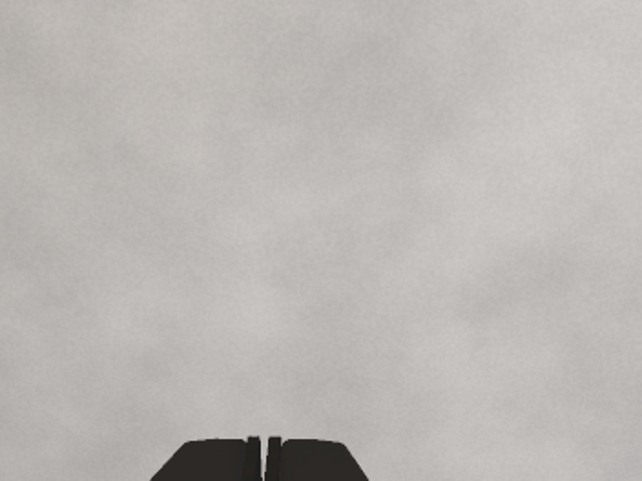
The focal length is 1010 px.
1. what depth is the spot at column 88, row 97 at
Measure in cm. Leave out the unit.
20.9
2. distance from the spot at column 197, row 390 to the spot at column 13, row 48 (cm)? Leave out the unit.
9.2
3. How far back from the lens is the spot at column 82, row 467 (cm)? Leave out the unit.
26.1
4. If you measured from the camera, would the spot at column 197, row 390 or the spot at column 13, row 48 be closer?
spot at column 13, row 48
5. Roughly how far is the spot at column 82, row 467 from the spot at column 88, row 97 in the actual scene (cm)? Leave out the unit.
10.3
